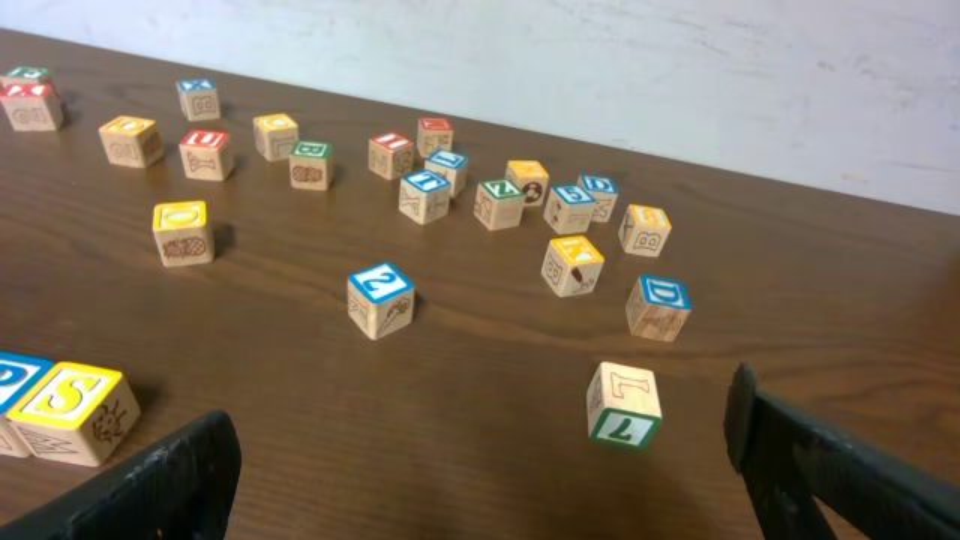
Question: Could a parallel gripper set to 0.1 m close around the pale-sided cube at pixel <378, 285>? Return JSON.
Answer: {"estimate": true}

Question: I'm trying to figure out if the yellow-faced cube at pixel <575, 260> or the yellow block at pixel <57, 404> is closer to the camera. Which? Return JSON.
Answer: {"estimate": "yellow block"}

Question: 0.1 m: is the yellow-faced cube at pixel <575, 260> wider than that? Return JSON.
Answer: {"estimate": false}

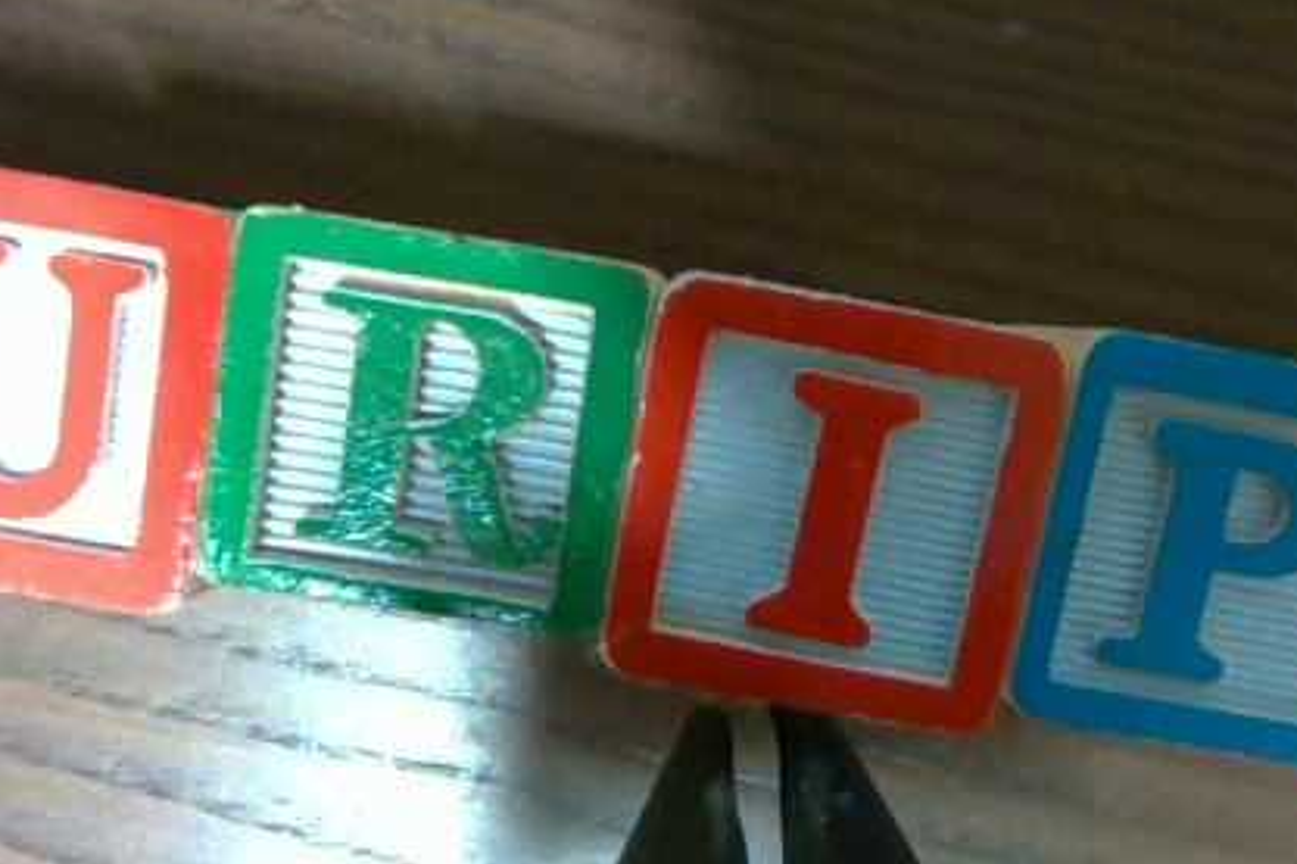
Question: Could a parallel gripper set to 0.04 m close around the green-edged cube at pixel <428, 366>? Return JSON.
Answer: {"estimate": true}

